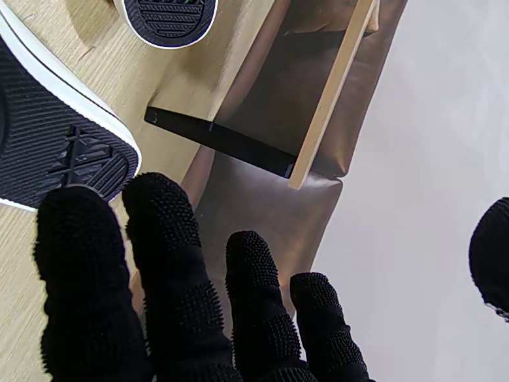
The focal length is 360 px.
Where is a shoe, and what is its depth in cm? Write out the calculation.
Location: (171, 23)
Edges: (129, 24), (211, 24)
Apparent size = 211 - 129 = 82 px
Actual size ≈ 5.5 cm
Distance from the camera = focal length · actual size / apparent size = 360 · 5.5 / 82 = 24.1 cm
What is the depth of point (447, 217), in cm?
52.1
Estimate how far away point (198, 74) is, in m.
0.432
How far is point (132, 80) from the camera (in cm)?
30.5
